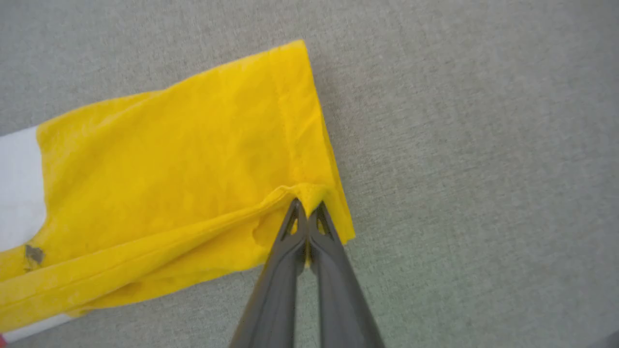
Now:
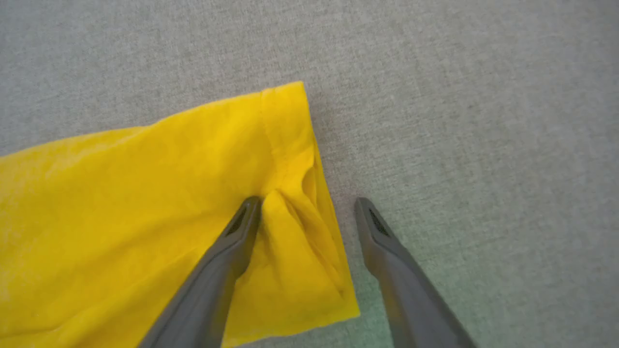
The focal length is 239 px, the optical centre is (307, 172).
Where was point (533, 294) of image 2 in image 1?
[505, 213]
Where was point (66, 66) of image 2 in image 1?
[104, 45]
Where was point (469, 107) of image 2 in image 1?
[446, 62]
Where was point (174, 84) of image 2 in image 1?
[198, 54]
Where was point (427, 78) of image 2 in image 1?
[410, 40]
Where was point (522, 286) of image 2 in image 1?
[494, 207]
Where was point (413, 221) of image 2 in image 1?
[400, 156]
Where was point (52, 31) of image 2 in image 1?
[88, 17]
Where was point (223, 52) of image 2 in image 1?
[238, 26]
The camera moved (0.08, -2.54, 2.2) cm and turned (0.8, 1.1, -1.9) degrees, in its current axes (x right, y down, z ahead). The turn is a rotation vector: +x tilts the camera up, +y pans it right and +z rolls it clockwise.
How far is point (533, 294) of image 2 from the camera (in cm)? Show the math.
Same point in image 1: (505, 213)
Lens distortion: too large to triangulate
Depth ≈ 9.3 cm
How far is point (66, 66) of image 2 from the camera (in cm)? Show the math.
Same point in image 1: (104, 45)
Lens distortion: too large to triangulate
Depth ≈ 12.0 cm
